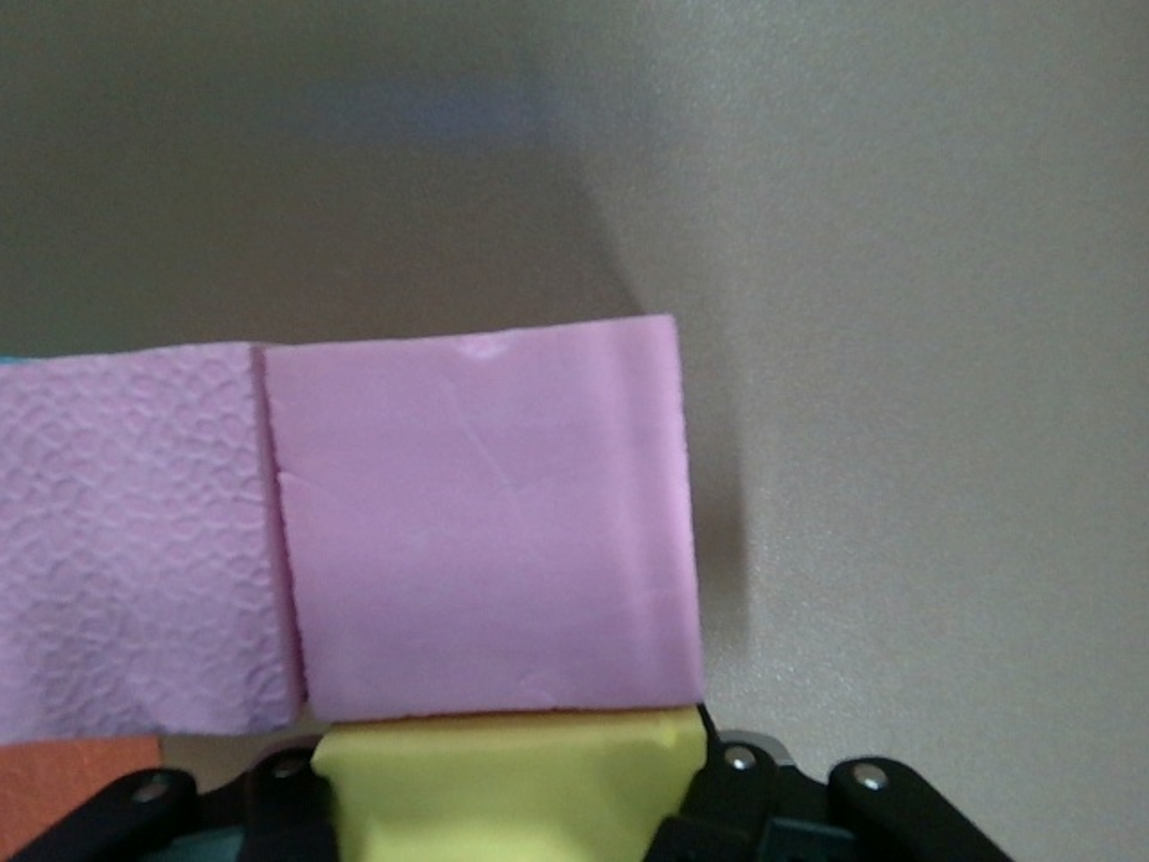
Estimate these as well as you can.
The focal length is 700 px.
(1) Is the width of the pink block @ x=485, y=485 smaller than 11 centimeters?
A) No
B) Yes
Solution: B) Yes
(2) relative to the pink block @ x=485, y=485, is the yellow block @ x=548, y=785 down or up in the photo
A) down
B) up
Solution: A) down
